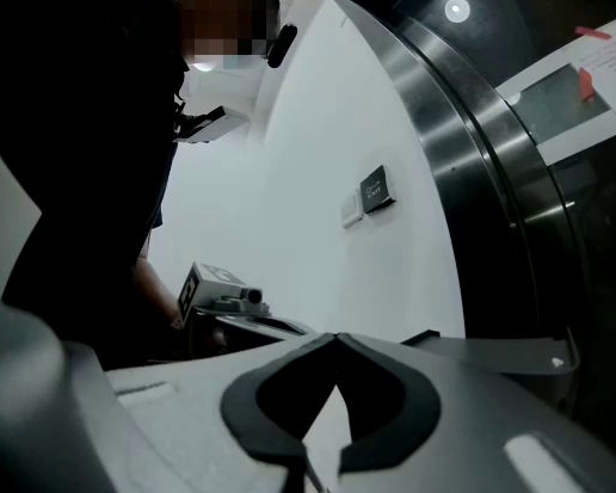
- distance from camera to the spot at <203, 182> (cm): 230.2
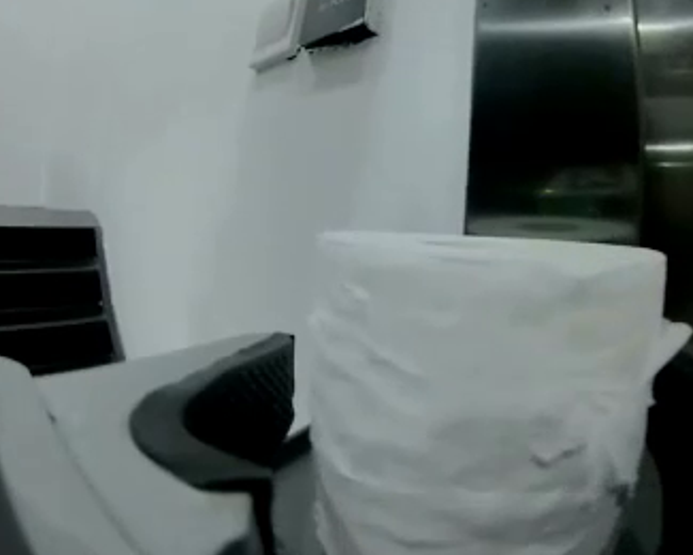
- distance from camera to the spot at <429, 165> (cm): 19.2
